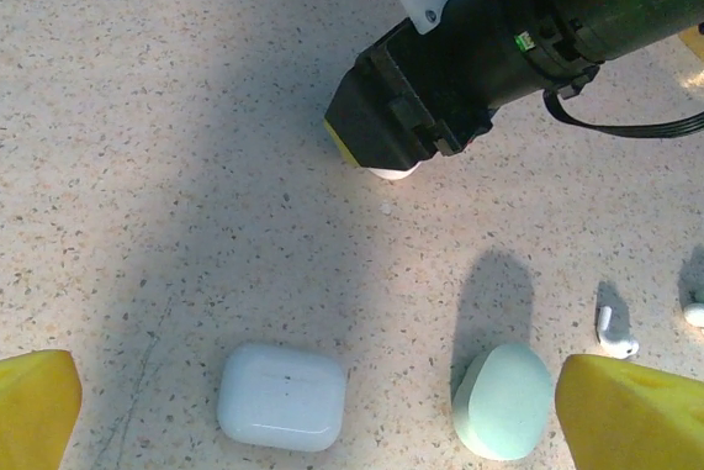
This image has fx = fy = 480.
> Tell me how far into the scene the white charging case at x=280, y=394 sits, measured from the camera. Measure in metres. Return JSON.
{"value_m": 0.221}
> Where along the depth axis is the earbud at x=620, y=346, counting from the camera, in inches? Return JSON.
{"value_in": 11.6}
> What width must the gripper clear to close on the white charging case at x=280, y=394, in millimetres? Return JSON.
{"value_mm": 59}
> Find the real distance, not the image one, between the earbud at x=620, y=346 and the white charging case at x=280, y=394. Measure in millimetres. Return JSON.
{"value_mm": 220}
